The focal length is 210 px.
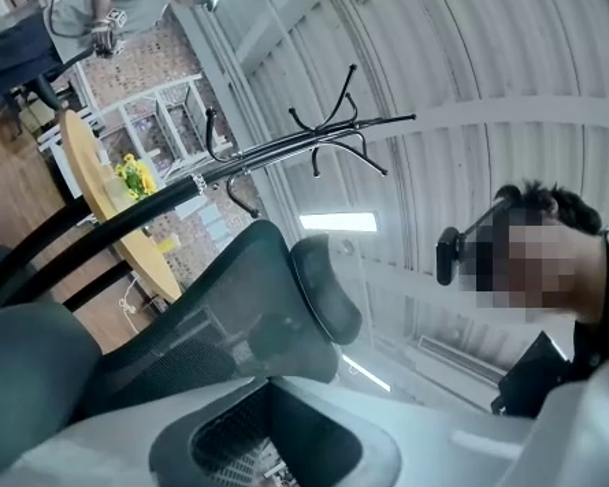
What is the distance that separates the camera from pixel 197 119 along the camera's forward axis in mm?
2230

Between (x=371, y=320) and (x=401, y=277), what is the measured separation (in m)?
1.03

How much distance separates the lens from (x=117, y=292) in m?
1.43

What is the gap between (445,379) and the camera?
2.07 m

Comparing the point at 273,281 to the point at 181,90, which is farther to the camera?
the point at 181,90

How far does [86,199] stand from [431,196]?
227.6cm

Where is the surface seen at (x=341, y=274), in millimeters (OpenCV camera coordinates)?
(563, 457, 3123)

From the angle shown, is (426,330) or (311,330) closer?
(311,330)

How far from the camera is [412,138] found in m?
1.73

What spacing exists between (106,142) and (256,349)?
10.003 ft

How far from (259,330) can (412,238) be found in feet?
7.09

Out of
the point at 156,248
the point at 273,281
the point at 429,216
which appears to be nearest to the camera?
the point at 273,281

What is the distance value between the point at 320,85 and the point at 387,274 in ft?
7.35

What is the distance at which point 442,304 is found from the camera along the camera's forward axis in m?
1.96

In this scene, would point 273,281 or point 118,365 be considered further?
point 273,281

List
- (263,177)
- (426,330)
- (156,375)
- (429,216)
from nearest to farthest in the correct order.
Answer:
1. (156,375)
2. (429,216)
3. (426,330)
4. (263,177)

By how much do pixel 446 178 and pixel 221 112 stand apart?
288.3 centimetres

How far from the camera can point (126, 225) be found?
30.6 cm

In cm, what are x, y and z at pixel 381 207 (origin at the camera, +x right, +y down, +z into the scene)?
(84.3, -40.4, 228.5)

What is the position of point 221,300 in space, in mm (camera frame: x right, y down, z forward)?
(-152, 104, 348)

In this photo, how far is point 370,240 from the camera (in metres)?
2.60

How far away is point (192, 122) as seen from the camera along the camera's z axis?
7.696ft

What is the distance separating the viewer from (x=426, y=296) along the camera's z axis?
83.14 inches
